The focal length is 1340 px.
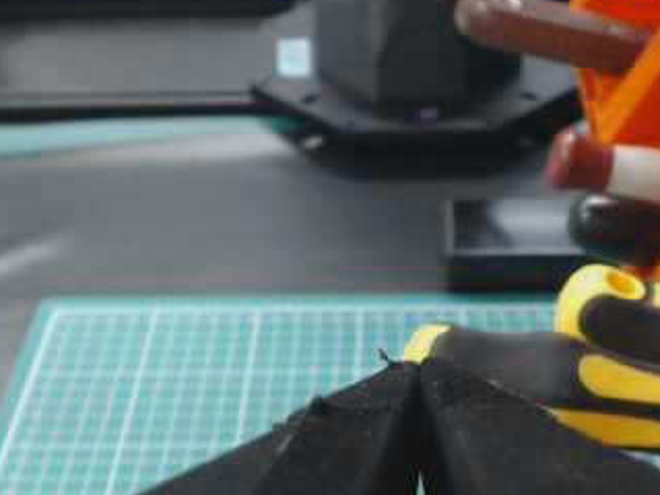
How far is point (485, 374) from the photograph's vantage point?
295mm

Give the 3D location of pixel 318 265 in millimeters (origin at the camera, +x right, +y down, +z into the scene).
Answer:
(-5, 9, 659)

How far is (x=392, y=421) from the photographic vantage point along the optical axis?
0.412 ft

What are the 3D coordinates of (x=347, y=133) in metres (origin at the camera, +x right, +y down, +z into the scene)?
(0.010, -0.062, 0.739)

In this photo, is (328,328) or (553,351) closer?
(553,351)

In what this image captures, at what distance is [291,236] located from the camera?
681 mm

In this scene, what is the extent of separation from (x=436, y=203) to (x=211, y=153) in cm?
13.5

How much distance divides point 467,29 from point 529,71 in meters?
0.30

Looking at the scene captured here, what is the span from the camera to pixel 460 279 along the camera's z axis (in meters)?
0.64

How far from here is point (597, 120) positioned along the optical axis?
1.529 feet

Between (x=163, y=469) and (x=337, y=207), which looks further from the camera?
(x=337, y=207)

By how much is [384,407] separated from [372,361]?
18.37 inches

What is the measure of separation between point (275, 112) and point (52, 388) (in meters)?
0.26

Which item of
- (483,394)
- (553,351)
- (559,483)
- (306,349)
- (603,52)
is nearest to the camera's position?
(559,483)

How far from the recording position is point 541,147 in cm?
74.4

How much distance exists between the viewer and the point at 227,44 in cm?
87.9

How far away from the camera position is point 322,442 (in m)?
0.12

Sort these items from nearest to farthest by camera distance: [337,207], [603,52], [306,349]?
[603,52]
[306,349]
[337,207]

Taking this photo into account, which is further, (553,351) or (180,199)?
(180,199)

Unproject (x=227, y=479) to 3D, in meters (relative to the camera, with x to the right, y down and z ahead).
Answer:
(-0.008, 0.018, 0.106)

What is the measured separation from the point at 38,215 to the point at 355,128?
0.573 ft

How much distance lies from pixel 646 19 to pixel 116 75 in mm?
428

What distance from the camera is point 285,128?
2.533ft
